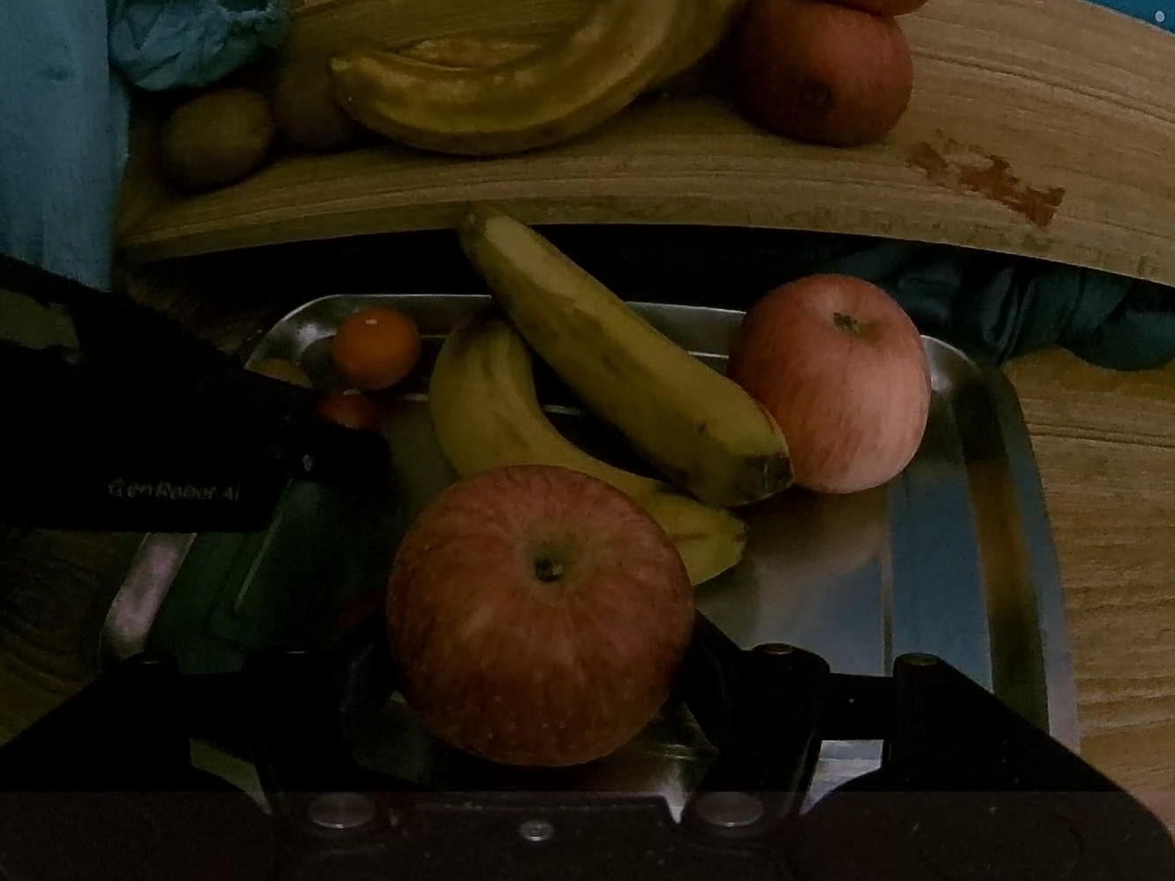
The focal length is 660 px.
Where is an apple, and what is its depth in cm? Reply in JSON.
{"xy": [541, 614], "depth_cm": 10.2}
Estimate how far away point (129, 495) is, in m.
0.109
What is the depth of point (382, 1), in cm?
24.5
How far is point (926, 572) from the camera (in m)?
0.166
